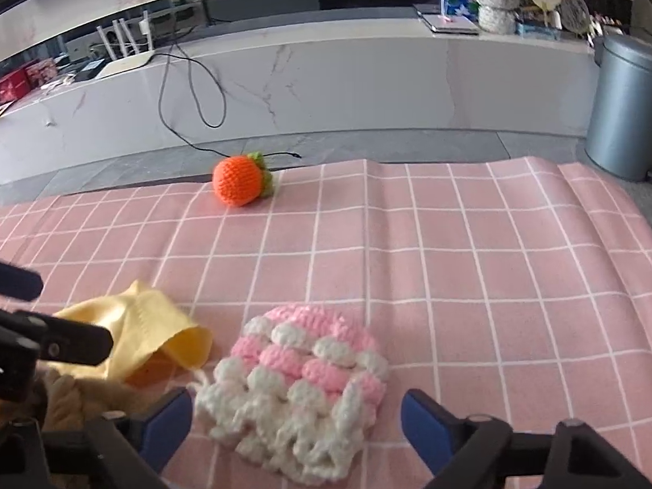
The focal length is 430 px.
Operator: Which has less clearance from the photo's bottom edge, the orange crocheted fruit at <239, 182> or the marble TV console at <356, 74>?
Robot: the orange crocheted fruit
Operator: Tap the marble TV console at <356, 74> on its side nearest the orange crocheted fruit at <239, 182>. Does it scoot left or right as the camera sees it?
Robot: right
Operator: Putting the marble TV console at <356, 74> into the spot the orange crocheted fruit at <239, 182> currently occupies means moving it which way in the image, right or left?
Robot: left
